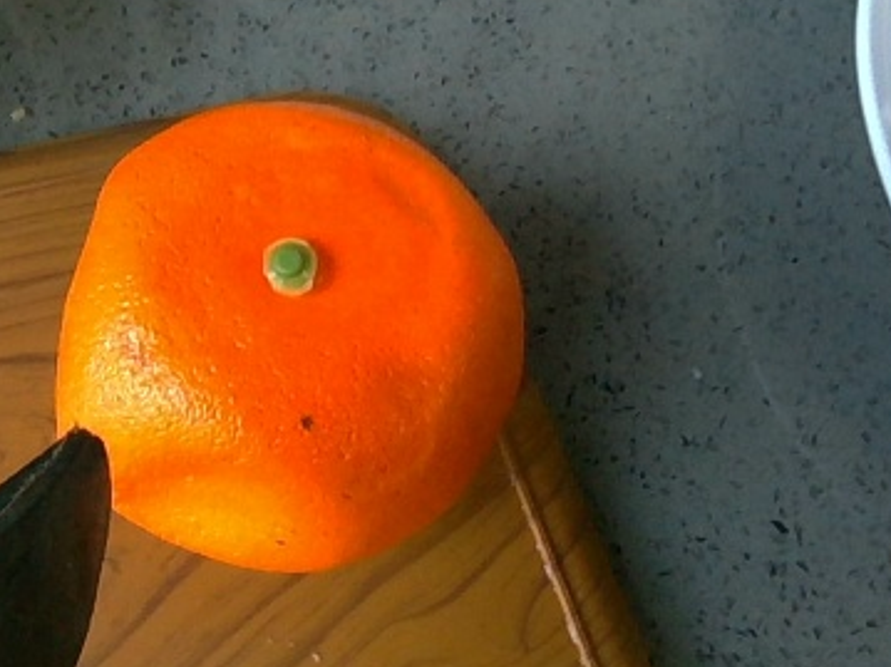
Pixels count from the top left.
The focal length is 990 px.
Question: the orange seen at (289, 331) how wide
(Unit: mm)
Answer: 66 millimetres

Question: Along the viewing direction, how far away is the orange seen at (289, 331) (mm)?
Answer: 133 millimetres

